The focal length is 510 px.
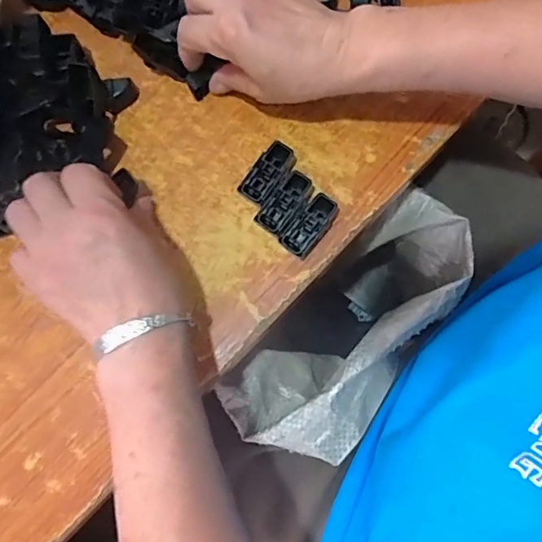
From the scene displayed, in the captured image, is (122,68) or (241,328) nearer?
(241,328)

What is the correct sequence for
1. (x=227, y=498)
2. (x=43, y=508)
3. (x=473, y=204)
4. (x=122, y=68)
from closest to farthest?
(x=227, y=498), (x=43, y=508), (x=122, y=68), (x=473, y=204)

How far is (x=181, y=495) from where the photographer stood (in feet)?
0.916

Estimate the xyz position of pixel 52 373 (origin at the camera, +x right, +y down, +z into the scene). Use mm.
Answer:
(-159, 75, 385)

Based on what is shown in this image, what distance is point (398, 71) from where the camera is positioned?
320mm

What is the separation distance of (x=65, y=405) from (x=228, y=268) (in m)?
0.152

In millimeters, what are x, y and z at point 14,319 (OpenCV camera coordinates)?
(-191, 36, 395)

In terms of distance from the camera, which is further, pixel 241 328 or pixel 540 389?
pixel 241 328

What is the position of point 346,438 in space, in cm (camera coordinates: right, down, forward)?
(6.3, 13.6, 41.4)

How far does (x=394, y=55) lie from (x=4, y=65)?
29.1 cm

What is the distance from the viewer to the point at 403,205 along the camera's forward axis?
0.470 m

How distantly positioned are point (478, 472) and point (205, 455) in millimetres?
147

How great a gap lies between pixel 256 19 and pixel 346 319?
55.5cm

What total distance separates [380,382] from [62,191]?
285 millimetres

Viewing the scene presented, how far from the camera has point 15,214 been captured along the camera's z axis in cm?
32.8

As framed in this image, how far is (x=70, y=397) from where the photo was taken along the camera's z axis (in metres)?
0.380

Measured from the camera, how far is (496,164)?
497mm

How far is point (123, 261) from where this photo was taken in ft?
1.026

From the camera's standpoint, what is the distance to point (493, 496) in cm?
23.6

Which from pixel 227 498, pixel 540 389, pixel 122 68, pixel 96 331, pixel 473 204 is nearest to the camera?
pixel 540 389

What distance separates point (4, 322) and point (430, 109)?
1.210 feet

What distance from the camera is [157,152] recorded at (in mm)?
408

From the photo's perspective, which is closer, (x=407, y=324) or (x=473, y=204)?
(x=407, y=324)
